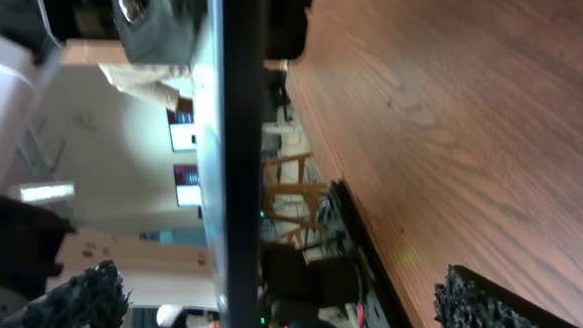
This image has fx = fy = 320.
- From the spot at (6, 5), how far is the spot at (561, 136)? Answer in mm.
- about 319 millimetres
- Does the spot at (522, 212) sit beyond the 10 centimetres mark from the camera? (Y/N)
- Y
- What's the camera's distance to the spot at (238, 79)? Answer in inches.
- about 2.0 inches
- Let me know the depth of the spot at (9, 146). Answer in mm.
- about 213 millimetres
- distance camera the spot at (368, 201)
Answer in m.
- about 0.437 metres
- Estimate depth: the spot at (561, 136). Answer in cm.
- about 19.6 centimetres
